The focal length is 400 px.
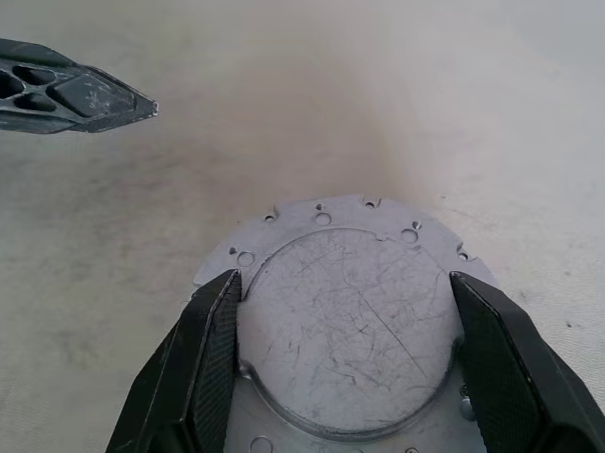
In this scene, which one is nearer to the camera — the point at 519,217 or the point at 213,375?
the point at 213,375

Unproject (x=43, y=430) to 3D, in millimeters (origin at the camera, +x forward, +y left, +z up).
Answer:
(125, 83, -66)

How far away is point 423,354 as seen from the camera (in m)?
0.09

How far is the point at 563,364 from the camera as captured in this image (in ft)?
0.22

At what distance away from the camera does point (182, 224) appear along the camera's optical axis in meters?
0.18

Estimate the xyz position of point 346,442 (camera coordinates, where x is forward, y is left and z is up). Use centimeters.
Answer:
(8.2, -0.9, -4.5)

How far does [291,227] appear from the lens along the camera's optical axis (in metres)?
0.12

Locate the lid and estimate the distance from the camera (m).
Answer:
(339,307), 0.098 m

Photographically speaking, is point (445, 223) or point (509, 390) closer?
point (509, 390)

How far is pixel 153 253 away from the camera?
6.58 inches

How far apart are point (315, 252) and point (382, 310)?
24 millimetres

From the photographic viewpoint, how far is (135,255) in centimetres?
16.7

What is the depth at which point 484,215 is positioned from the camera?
0.17m

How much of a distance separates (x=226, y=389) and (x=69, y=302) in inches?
4.03

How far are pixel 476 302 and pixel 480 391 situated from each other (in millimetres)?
19

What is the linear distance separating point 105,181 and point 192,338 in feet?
0.49

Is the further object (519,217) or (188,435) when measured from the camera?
(519,217)

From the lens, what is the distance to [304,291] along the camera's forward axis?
102 millimetres
